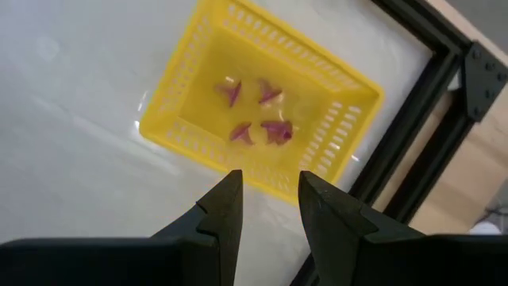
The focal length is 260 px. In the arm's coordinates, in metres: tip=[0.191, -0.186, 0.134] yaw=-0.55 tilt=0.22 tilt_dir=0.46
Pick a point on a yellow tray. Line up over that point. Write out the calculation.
Yellow tray: pixel (239, 44)
Going straight down, the gripper lands at: (246, 137)
Error right in the image ~ -0.007 m
Error up in the image ~ 0.082 m
Image right, in the arm's axes = (cos(yaw), sin(yaw)) = (cos(-0.55), sin(-0.55)) = (0.853, -0.523)
Image up, in the arm's axes = (-sin(yaw), cos(yaw)) = (0.523, 0.853)
Move = error right * image right + error up * image up = -0.007 * (0.853, -0.523) + 0.082 * (0.523, 0.853) = (0.037, 0.074) m
Goal = tip + move = (0.191, -0.186) + (0.037, 0.074) = (0.228, -0.112) m
Distance to move = sqrt(0.037**2 + 0.074**2) = 0.083 m
Lined up before the move (within 0.02 m)? 0.083 >= 0.02, so no
